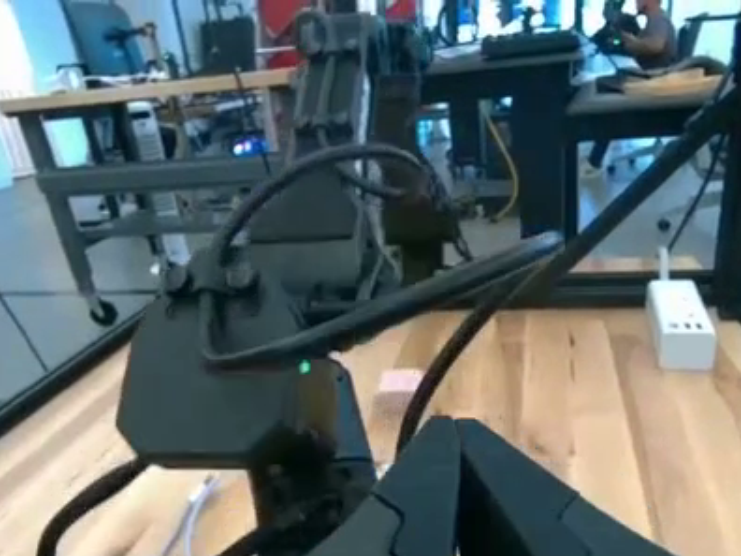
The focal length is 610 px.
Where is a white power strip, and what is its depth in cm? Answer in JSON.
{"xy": [682, 324], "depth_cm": 56.7}
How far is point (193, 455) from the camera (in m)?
0.209
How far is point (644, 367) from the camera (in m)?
0.577
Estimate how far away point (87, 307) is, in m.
3.152
